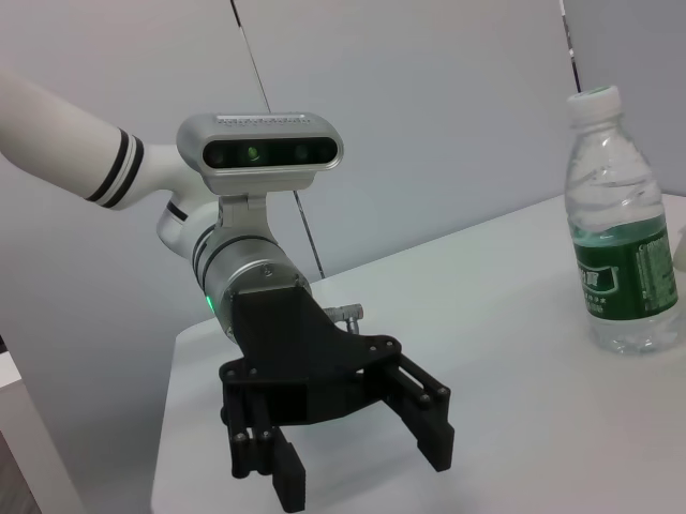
(1) The spot at pixel column 157, row 283 — depth? Give it in cm. Just the number.
Solution: 81.8
(2) delta depth the spot at pixel column 376, row 212 vs the spot at pixel column 625, row 199? Give it in cm. Just the number.
Solution: 45.0
(3) Checking: how far is the spot at pixel column 617, row 273 from my camera right now? Give it in cm. Just the number.
Solution: 42.0
(4) is the spot at pixel column 47, row 223 behind the spot at pixel column 174, row 448 depth-wise
Answer yes or no.
Solution: Yes
(5) From where this photo was taken, how far away is the spot at pixel column 359, row 469? Give it in cm. Just the number.
Solution: 41.6
(6) Work out how far the spot at pixel column 376, row 212 is from the spot at pixel column 625, row 199. Give it in cm. Just the number.
Solution: 47.1
